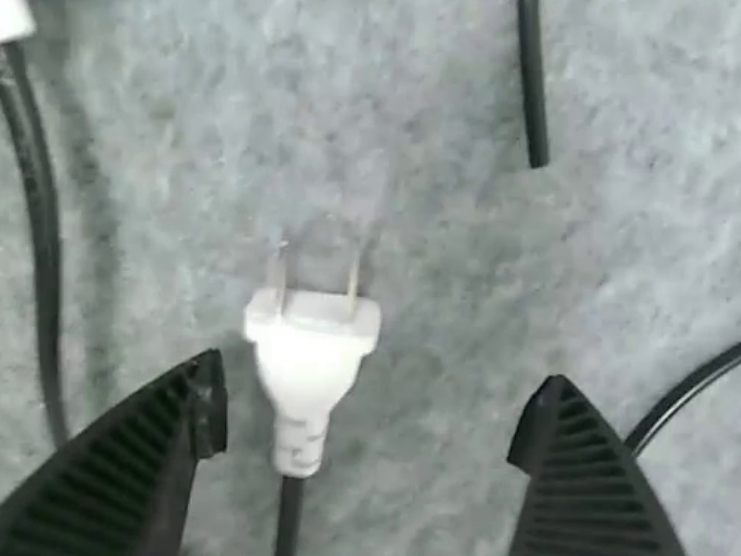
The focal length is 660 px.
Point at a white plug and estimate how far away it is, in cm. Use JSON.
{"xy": [311, 337], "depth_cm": 12.1}
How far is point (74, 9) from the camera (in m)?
0.10
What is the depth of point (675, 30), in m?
0.12
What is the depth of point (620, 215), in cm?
13.6
